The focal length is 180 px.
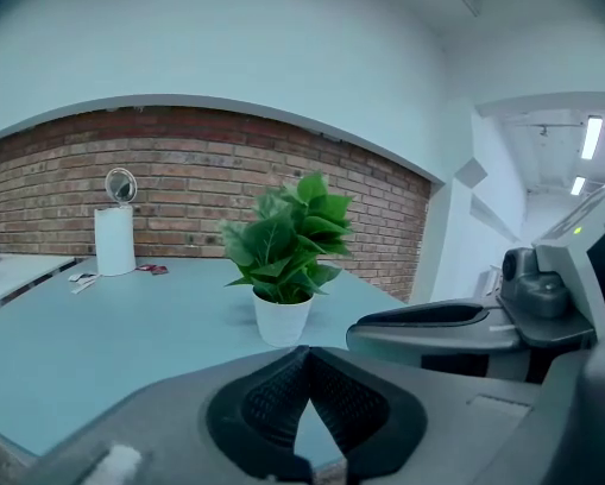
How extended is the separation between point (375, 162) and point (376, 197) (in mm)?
216

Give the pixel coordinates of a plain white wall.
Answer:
(222, 44)

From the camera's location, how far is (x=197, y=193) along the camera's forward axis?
0.701 metres

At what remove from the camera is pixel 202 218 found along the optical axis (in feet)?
2.373

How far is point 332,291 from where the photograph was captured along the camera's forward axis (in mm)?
549

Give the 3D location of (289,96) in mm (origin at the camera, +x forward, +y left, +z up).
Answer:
(649, 55, 610)

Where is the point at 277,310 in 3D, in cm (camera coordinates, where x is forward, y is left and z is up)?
(25.1, 3.7, -10.1)

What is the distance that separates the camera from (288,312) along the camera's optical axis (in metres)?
0.253

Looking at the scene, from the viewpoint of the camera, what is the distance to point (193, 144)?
25.95 inches

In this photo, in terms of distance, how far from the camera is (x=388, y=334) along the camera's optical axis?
0.283 feet

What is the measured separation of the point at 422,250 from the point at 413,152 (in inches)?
30.02

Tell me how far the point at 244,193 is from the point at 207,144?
0.269m

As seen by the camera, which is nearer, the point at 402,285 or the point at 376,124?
the point at 376,124

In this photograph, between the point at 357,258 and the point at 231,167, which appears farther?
the point at 357,258

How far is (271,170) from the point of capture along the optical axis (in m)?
0.802

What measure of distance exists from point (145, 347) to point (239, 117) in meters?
0.885

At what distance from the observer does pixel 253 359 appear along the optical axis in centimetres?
7.5

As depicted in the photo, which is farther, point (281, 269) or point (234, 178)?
point (234, 178)
